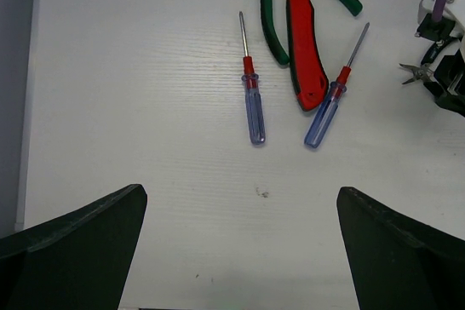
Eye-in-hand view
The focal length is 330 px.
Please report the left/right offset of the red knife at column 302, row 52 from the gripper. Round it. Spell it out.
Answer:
six centimetres to the right
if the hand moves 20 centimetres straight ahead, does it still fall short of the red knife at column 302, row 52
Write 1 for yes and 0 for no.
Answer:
1
